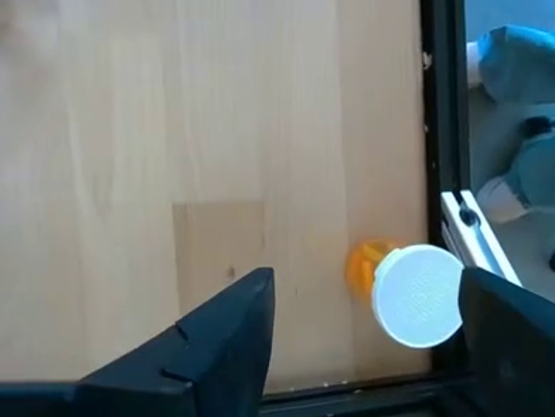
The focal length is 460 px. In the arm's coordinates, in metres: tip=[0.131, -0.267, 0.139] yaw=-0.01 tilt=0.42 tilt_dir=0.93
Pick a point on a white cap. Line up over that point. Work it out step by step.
White cap: at (418, 273)
Where the gripper would land: (272, 242)
Offset right in the picture ≈ 0.054 m
Offset up in the picture ≈ -0.009 m
Picture right, in the arm's axes = (cos(yaw), sin(yaw)) = (cos(-0.01), sin(-0.01)) = (1.000, -0.010)
Picture up, in the arm's axes = (-sin(yaw), cos(yaw)) = (0.010, 1.000)
Move = offset right · picture right + offset up · picture up = 0.054 · (1.000, -0.010) + (-0.009) · (0.010, 1.000) = (0.054, -0.010) m
Target = tip + move = (0.131, -0.267) + (0.054, -0.010) = (0.185, -0.277) m
Distance to move = √(0.054² + (-0.010)²) = 0.055 m
Lined up before the move (within 0.02 m)? 0.055 ≥ 0.02, so no
